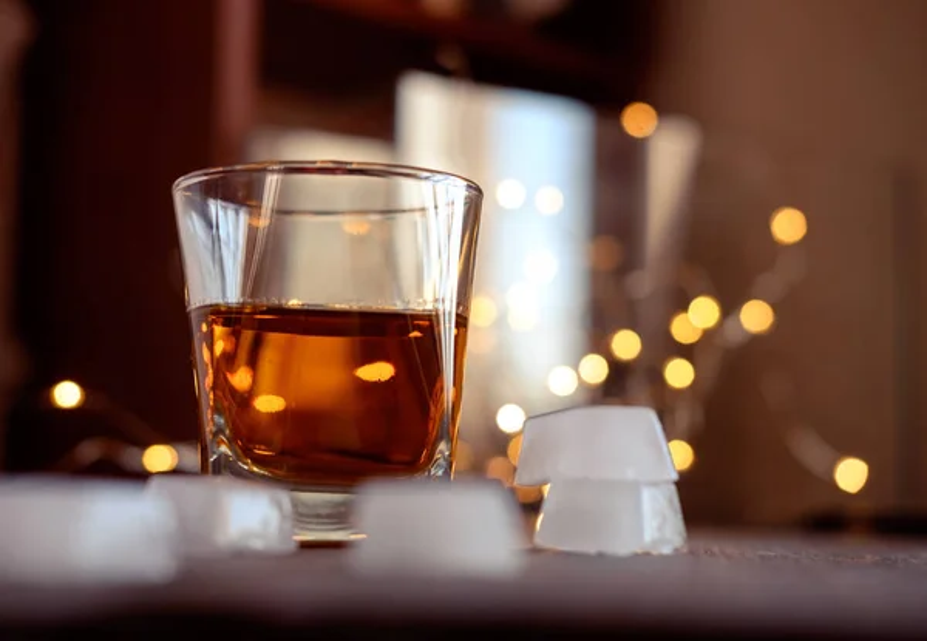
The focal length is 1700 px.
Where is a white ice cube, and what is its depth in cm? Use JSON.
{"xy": [438, 529], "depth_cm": 32.4}
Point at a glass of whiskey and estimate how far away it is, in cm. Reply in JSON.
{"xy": [328, 325], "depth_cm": 44.3}
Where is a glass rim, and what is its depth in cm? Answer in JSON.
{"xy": [329, 170], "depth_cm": 43.3}
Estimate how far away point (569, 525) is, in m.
0.395
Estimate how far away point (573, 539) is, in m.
0.392
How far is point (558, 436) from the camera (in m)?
0.400
